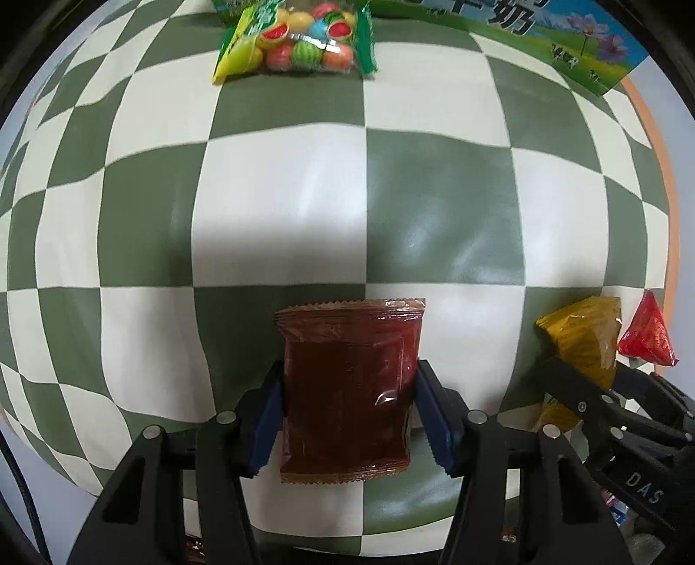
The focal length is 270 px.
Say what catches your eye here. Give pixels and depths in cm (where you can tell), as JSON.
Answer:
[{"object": "green-yellow candy bag", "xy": [295, 44]}, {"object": "dark red packet", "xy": [347, 391], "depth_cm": 9.7}, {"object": "checkered bench", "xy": [278, 208], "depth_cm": 10.2}]

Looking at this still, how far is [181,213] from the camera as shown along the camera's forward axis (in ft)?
0.326

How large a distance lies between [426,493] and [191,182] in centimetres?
20.2

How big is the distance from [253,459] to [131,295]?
10.1cm

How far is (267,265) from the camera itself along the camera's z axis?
0.104m

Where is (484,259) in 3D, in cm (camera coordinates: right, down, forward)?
(6.0, -1.5, 10.7)

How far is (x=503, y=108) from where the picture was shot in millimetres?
99

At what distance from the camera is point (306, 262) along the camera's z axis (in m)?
0.105

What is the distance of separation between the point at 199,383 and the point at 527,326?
0.160 meters

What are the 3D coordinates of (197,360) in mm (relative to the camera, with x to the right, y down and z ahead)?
(-69, 30, 105)

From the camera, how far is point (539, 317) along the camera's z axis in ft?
0.363

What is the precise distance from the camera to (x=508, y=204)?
107 mm

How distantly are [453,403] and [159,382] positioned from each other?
131 mm

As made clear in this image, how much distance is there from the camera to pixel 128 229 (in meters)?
0.096

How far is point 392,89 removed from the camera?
9.9cm
